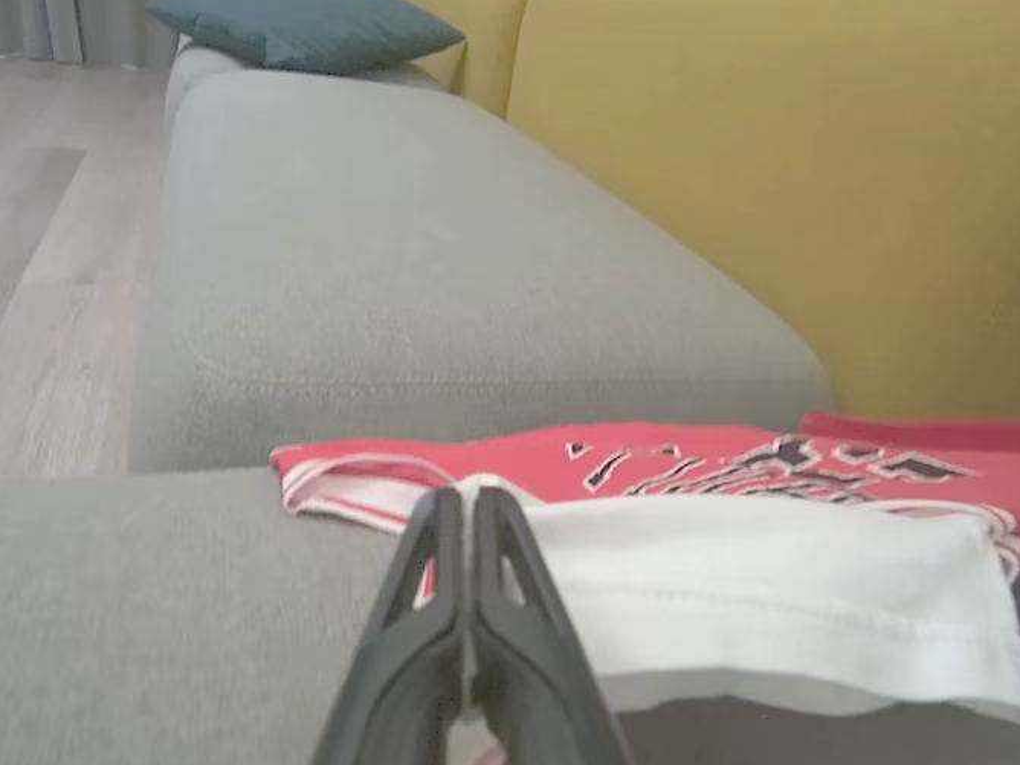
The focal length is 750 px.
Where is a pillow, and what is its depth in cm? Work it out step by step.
Location: (310, 22)
Opposite edges: (167, 25), (449, 25)
Apparent span = 449 − 167 = 282 px
Actual span ≈ 56.8 cm
Depth = focal length × actual span ÷ apparent span = 750 × 56.8 ÷ 282 = 151.1 cm
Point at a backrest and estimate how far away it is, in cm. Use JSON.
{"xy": [974, 133], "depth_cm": 55.6}
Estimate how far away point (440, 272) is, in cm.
58.5
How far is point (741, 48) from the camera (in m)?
0.80
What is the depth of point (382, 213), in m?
0.67
